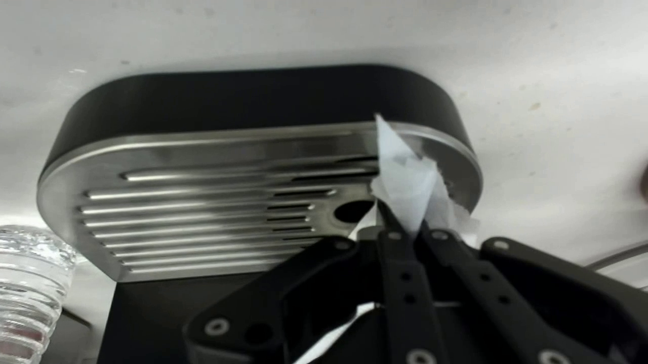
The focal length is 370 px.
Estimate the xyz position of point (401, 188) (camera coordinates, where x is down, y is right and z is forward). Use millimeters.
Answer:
(2, 29, 145)

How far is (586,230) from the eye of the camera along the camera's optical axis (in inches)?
12.42

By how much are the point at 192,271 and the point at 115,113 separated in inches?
4.41

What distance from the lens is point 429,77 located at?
0.165 meters

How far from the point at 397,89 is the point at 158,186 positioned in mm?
107

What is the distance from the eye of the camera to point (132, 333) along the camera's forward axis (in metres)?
0.210

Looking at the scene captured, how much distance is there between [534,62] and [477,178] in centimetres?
5.6

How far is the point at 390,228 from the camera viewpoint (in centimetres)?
13.5

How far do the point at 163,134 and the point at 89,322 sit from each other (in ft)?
1.146

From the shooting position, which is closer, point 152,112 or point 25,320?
point 152,112

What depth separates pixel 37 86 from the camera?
151 mm

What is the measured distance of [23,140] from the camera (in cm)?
17.4

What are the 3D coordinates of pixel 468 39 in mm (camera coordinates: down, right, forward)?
(-58, 57, 151)

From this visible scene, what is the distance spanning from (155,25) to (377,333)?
5.01 inches

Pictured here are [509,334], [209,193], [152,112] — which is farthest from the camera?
[209,193]

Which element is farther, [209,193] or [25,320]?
[25,320]

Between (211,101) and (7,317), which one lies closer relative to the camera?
(211,101)

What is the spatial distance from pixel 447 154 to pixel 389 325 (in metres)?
0.092

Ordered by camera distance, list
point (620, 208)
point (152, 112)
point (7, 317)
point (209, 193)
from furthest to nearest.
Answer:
point (620, 208) → point (7, 317) → point (209, 193) → point (152, 112)

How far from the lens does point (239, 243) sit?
0.201m

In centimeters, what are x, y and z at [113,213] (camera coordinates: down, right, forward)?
(1.4, -9.6, 16.7)

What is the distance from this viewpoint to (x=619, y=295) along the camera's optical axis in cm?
9.7

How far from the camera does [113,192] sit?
0.510ft
